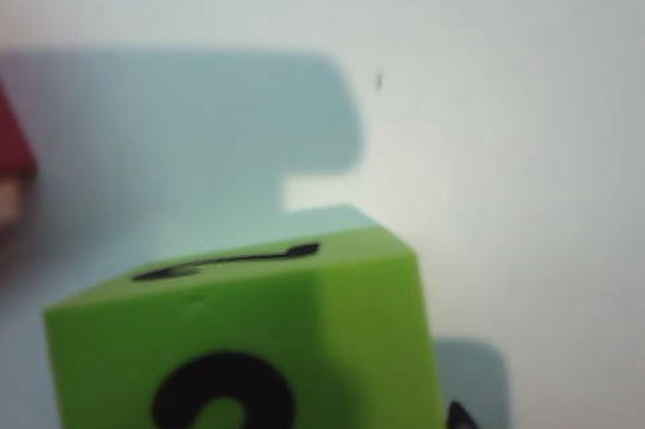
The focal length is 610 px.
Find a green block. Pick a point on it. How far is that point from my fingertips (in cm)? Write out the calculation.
Where the fingertips would meet: at (284, 425), depth ≈ 9.5 cm
Green block: at (259, 373), depth ≈ 7.9 cm
Forward = object depth - fingertip depth = 7.9 - 9.5 = -1.6 cm
Right of the fingertips ≈ -0.2 cm
Down from the fingertips ≈ -1.3 cm
Distance = sqrt(forward^2 + right^2 + down^2) = sqrt((-1.6)^2 + (-0.2)^2 + (-1.3)^2) = 2.1 cm
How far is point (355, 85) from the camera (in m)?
0.128
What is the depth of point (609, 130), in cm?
13.1
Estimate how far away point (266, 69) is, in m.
0.128
